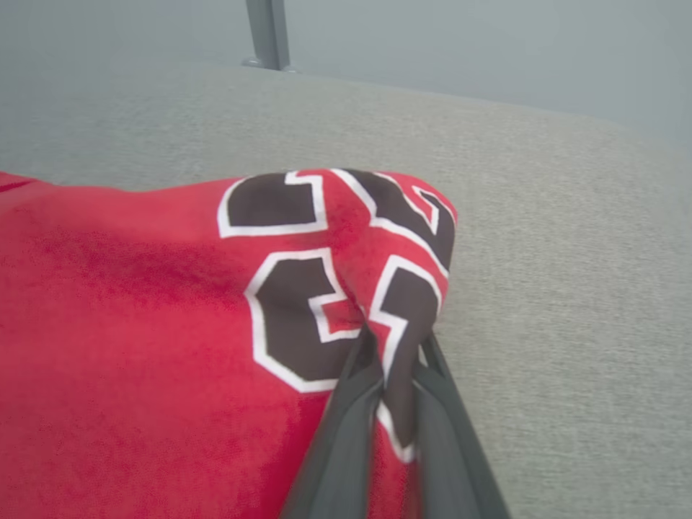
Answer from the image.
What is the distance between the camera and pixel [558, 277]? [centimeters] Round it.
17
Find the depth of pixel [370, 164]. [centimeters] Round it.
22
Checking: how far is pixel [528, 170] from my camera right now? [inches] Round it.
9
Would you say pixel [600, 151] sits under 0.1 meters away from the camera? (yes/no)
no
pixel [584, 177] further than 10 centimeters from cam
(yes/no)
yes
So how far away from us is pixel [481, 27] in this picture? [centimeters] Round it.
50
